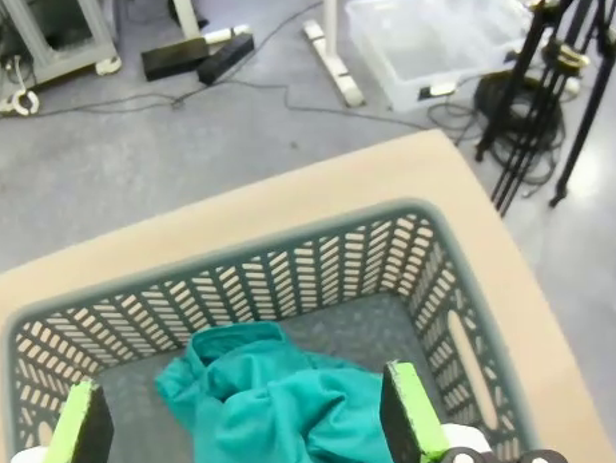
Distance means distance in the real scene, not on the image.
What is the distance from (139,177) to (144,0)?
1.118m

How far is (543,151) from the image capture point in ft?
5.107

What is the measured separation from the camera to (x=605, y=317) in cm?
125.6

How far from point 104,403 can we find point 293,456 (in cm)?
12.1

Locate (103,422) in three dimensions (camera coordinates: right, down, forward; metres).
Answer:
(-0.058, 0.054, 0.123)

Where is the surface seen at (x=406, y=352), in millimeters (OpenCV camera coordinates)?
(81, 97, 380)

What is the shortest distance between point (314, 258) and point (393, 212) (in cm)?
6.2

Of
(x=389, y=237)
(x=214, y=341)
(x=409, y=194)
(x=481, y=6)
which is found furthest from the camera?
(x=481, y=6)

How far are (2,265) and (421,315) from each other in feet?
4.974

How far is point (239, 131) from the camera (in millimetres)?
1649

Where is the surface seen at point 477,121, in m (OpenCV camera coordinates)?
(0.608, -0.396, 1.640)

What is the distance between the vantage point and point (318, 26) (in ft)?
6.221

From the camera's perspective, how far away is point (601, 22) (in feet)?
2.853

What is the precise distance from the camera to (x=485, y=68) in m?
1.616

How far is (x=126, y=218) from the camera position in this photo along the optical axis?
4.872ft

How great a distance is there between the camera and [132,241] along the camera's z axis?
1.471 ft

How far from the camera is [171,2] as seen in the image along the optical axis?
81.89 inches

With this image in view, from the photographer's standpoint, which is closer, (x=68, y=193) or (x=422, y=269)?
(x=422, y=269)

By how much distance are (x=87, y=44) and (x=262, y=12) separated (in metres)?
0.771

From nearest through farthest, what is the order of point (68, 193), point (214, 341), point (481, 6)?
point (214, 341) → point (68, 193) → point (481, 6)

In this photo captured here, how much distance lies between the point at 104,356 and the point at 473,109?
5.295ft

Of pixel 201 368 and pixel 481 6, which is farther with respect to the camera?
pixel 481 6
